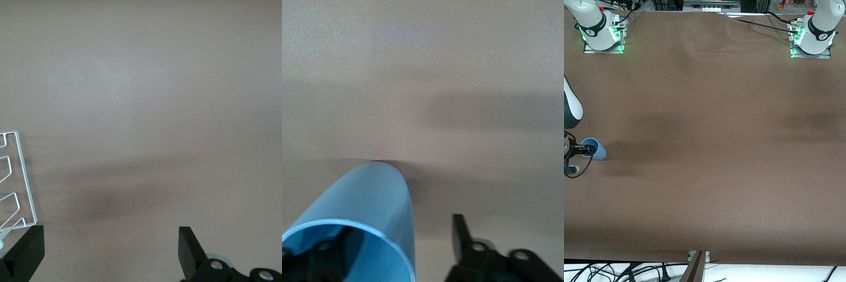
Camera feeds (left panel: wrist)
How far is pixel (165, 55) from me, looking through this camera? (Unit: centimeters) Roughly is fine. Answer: 52 centimeters
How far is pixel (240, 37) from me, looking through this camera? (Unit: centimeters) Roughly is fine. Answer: 54 centimeters
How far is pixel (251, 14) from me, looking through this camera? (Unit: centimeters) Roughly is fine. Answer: 53 centimeters
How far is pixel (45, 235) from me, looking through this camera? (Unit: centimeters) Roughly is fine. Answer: 54 centimeters
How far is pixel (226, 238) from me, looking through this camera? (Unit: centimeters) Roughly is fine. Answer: 59 centimeters
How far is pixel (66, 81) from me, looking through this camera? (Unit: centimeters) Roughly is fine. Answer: 50 centimeters
